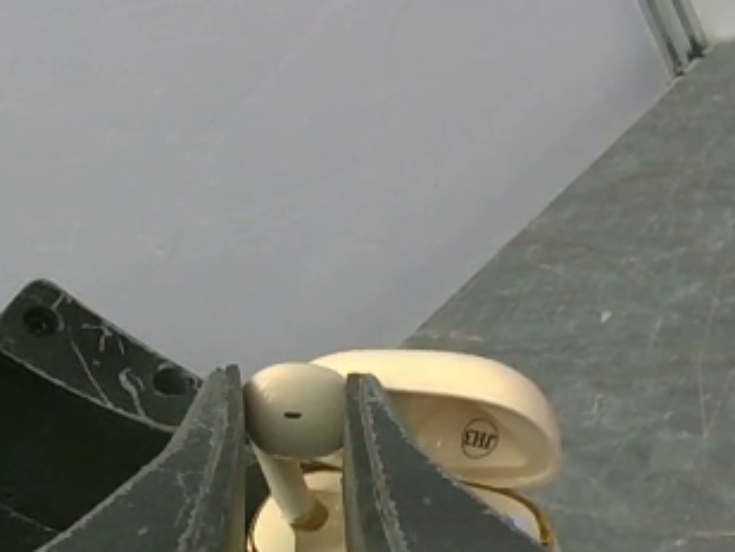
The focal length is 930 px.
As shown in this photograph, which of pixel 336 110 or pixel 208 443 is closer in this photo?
pixel 208 443

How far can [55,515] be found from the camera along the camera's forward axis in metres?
0.185

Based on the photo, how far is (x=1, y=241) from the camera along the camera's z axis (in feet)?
2.069

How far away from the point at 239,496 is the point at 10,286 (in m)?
0.590

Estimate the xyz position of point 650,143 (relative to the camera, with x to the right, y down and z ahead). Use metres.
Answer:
(0.225, -0.106, 0.755)

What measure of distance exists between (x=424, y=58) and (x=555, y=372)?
0.311 metres

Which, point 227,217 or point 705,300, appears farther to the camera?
point 227,217

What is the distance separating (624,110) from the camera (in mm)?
890

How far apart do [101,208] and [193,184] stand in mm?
72

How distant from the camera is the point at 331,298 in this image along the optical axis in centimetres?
76.7

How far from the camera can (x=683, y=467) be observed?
0.476m

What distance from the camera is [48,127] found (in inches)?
24.96

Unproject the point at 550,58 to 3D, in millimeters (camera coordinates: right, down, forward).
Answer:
(162, -194, 837)

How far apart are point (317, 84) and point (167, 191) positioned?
5.81 inches

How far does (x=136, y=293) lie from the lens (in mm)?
684

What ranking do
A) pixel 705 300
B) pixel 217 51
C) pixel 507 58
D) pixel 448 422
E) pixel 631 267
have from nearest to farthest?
pixel 448 422 < pixel 705 300 < pixel 631 267 < pixel 217 51 < pixel 507 58

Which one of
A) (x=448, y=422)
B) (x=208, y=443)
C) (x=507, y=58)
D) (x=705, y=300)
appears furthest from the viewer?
(x=507, y=58)

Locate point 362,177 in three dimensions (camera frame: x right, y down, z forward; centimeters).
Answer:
(-0.5, -8.1, 76.3)

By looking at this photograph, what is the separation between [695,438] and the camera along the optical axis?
0.488m

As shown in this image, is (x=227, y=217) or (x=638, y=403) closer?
(x=638, y=403)

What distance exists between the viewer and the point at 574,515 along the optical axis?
0.488 meters

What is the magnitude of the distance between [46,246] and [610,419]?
1.294 ft

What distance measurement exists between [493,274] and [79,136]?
324mm
